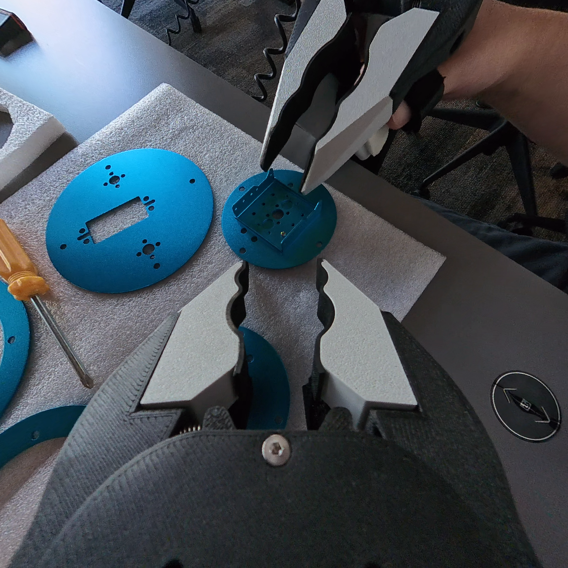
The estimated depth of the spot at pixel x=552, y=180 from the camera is 100.0 cm.
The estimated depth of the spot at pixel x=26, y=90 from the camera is 22.7 cm.
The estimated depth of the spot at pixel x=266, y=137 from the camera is 15.5 cm.
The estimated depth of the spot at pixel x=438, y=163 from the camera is 104.9 cm.
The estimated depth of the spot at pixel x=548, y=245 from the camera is 29.4 cm.
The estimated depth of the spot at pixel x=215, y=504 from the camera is 4.3 cm.
